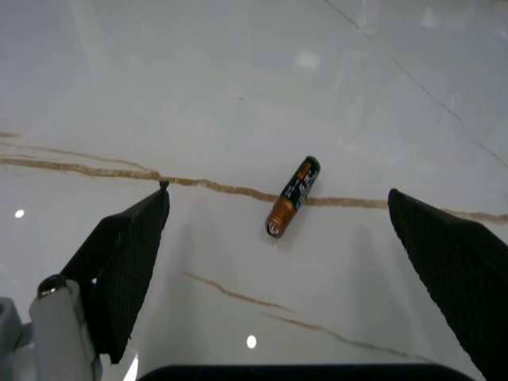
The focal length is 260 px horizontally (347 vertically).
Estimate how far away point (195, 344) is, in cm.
10.3
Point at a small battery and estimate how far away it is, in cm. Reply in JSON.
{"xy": [292, 196], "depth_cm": 13.0}
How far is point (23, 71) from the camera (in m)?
0.219
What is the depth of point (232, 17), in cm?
27.6
